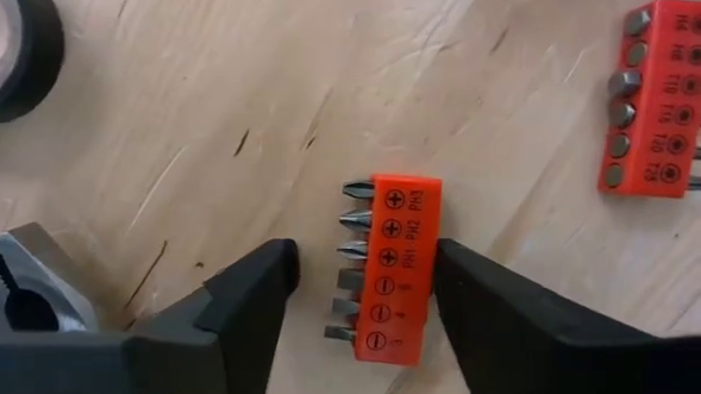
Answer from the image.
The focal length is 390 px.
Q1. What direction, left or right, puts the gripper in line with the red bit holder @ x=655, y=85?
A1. Looks like right.

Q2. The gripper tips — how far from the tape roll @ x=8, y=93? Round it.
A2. Looks like 9 cm.

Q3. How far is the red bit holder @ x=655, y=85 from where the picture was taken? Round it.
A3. Maybe 9 cm.

